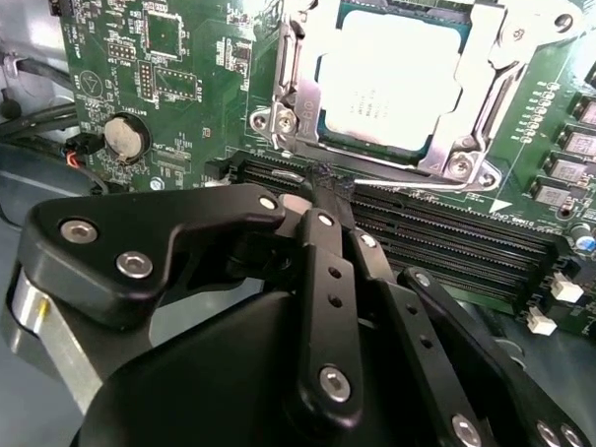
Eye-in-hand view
how far between the locking lever @ (282,74) and point (358,8)
A) 1.9 cm
B) 3.5 cm
C) 6.5 cm
B
how far between the cpu cover @ (482,94) and point (254,7)
A) 8.6 cm
B) 12.4 cm
A
how far between point (407,317) and point (351,142)
A) 13.9 cm
B) 8.1 cm
C) 4.8 cm
B
